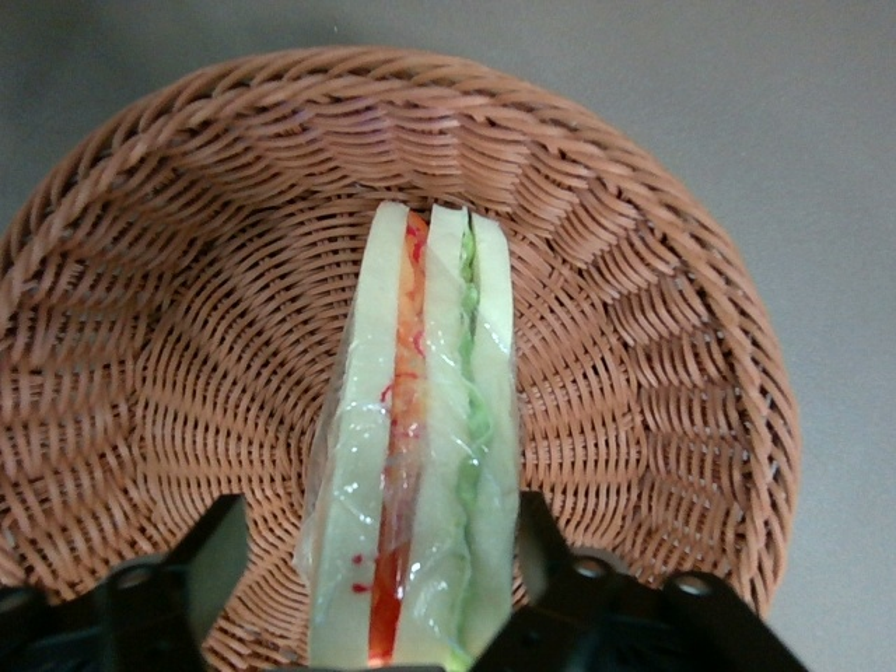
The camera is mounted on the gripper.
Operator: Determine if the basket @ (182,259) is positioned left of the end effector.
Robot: yes
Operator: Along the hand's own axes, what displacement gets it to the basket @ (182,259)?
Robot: left by 93 mm, then up by 76 mm, then forward by 63 mm
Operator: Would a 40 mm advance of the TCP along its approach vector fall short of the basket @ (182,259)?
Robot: yes
